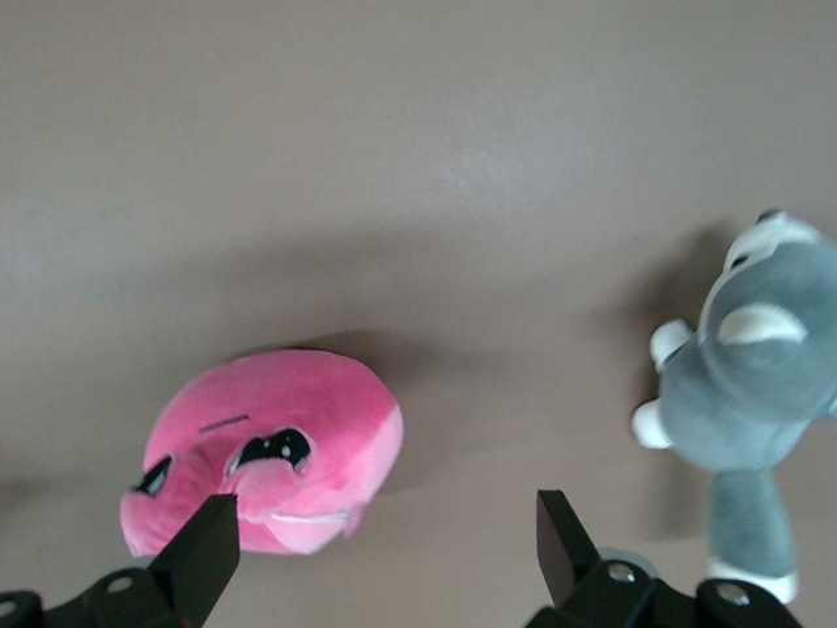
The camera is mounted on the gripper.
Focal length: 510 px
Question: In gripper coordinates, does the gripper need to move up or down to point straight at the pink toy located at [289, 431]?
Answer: Down.

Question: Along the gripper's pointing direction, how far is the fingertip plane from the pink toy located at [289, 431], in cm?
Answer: 12.7 centimetres.

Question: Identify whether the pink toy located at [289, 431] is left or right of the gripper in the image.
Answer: Left.

